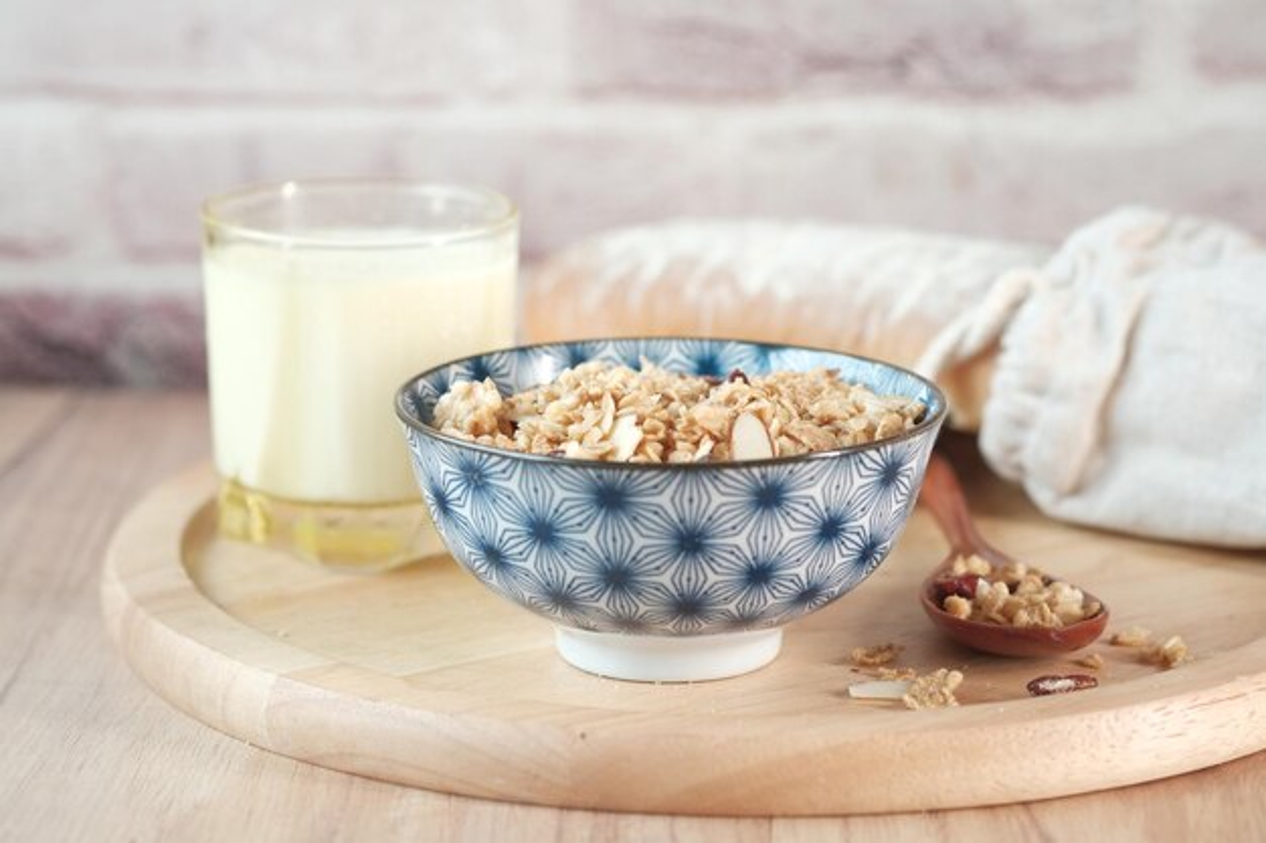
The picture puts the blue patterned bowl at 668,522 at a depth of 59 centimetres.
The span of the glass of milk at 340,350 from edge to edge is 8 centimetres.
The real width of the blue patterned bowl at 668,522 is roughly 11 centimetres.
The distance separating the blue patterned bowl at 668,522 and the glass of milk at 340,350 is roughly 14 centimetres.
